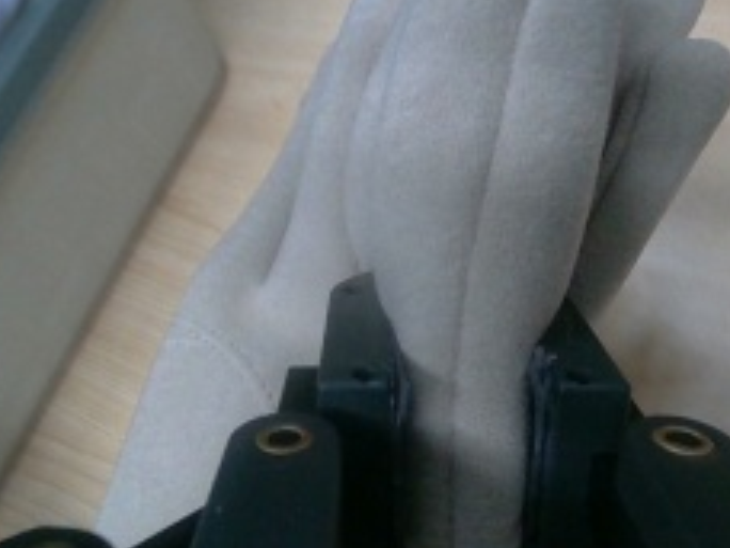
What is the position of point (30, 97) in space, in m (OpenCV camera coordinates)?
(-0.106, -0.056, 0.223)

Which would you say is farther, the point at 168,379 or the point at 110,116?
the point at 110,116

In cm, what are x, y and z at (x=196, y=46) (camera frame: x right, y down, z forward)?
(-6.8, -9.2, 28.6)

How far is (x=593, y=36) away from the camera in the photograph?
76mm

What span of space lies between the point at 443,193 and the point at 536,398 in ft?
0.085

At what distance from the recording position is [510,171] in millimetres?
78

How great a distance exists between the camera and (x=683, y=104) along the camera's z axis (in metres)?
0.095

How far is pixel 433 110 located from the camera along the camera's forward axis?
7.9 centimetres

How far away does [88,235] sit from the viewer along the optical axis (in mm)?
263

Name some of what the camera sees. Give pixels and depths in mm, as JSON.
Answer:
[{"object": "beige glove", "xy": [497, 123], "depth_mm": 78}]

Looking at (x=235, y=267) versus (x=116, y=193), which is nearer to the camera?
(x=235, y=267)

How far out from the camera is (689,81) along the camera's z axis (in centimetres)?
9.6

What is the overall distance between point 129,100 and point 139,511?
18.3cm

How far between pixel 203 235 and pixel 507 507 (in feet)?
0.708

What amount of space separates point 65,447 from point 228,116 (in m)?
0.148

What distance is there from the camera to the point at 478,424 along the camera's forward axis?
8.1 cm

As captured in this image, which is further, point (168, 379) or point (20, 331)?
point (20, 331)

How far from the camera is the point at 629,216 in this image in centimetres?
9.7
